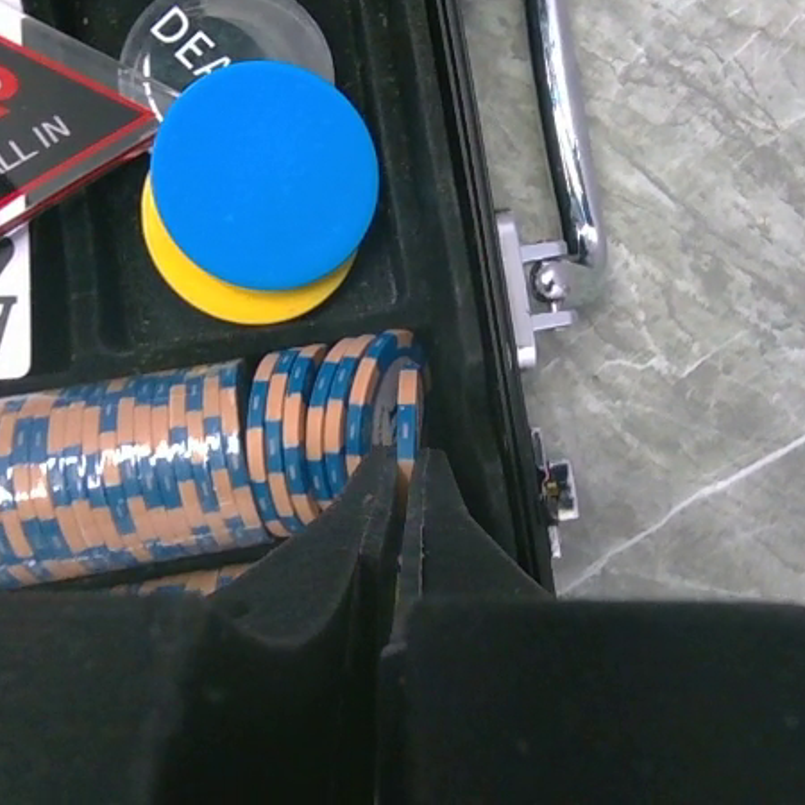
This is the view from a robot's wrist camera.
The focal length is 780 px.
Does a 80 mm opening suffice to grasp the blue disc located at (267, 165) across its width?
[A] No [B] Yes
[B] Yes
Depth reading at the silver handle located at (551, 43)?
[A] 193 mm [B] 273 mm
[A] 193 mm
